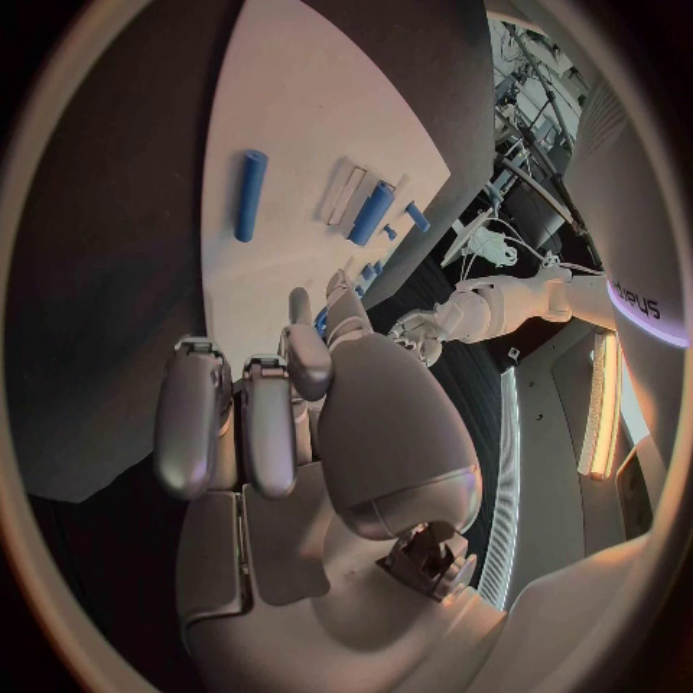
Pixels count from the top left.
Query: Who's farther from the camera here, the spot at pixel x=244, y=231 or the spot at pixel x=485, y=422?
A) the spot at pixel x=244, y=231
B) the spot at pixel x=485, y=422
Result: B
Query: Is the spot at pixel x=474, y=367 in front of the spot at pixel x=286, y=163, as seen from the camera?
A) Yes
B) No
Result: B
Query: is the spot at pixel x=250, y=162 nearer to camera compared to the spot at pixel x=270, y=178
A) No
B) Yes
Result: B
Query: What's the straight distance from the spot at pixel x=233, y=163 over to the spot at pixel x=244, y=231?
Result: 4 cm
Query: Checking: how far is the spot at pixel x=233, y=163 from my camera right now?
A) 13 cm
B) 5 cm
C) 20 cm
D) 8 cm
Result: D
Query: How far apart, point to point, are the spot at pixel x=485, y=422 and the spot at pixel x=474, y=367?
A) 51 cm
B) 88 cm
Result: A
